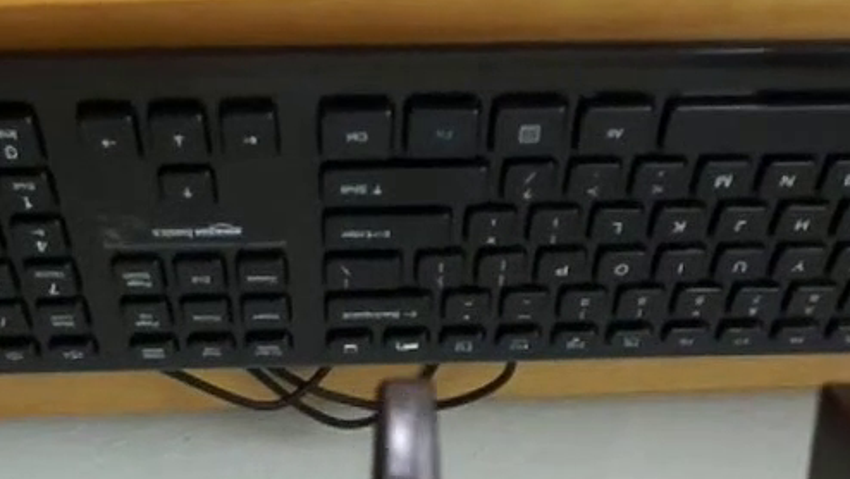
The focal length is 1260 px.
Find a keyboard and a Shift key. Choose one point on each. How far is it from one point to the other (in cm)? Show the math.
Keyboard: at (546, 200), depth: about 37.6 cm
Shift key: at (393, 183), depth: about 36.3 cm
Gap across the image: about 4.6 cm
Depth gap = 37.6 - 36.3 = 1.3 cm
Distance = sqrt(gap across the image^2 + depth gap^2) = sqrt(4.6^2 + 1.3^2) = 4.8 cm
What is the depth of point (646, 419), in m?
0.536
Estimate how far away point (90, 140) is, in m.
0.342
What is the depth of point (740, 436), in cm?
53.5
